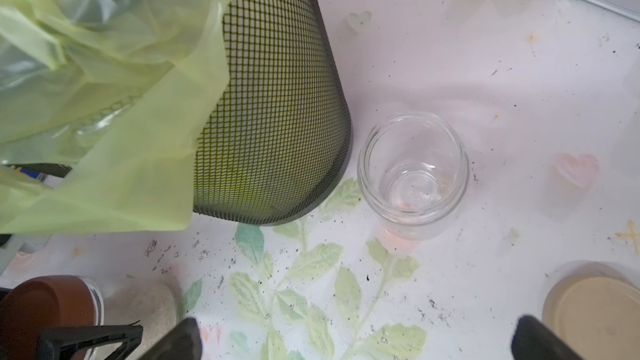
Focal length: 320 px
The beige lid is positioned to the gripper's right.
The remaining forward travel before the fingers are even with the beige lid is 10.3 cm.
